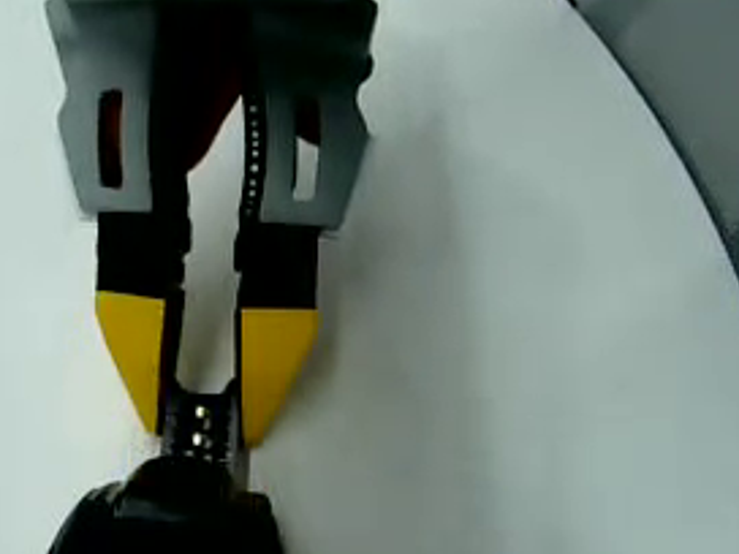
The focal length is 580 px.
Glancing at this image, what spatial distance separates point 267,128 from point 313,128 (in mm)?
13

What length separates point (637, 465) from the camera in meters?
0.204

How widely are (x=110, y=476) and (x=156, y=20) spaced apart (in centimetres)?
13.7

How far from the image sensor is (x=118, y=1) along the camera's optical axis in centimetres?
13.2

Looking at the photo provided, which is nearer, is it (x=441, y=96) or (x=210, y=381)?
(x=210, y=381)

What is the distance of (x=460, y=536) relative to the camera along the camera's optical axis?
0.568ft

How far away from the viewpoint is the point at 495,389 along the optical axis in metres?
0.208

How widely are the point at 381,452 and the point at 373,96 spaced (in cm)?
19.0

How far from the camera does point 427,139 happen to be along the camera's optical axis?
28.5cm

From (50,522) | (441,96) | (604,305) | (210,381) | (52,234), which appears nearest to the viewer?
(50,522)

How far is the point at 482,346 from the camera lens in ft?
0.715

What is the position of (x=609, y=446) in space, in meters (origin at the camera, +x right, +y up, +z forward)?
(0.098, -0.059, 0.205)

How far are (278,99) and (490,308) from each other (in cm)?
12.4

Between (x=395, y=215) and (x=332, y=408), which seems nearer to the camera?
(x=332, y=408)

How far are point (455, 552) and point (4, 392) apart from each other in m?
0.162

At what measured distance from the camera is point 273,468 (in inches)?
6.80

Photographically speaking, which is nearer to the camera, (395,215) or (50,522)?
(50,522)

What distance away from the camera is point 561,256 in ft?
0.842

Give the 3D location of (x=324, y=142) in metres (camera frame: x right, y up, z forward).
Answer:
(-0.010, 0.035, 0.150)

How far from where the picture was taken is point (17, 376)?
169 millimetres

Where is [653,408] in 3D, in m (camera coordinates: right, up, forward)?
(0.125, -0.048, 0.221)

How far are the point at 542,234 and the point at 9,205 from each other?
0.786 feet

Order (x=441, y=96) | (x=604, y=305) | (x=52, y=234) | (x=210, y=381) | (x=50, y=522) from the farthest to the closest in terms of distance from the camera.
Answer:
1. (x=441, y=96)
2. (x=604, y=305)
3. (x=52, y=234)
4. (x=210, y=381)
5. (x=50, y=522)
